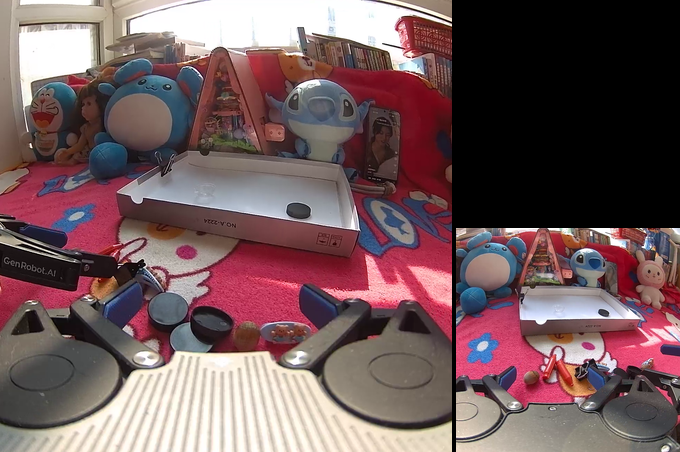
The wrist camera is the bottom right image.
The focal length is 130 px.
Q1. Quick one: is the acorn at (531, 377) under 4 cm wide?
Options: Yes | No
A1. Yes

Q2. For this image, determine the depth of the acorn at (531, 377).
Options: 30.9 cm | 16.1 cm
A2. 16.1 cm

Q3. the black disc at (603, 312) vs the white cardboard box lid at (576, 329), which is further away
Options: the white cardboard box lid | the black disc
A3. the black disc

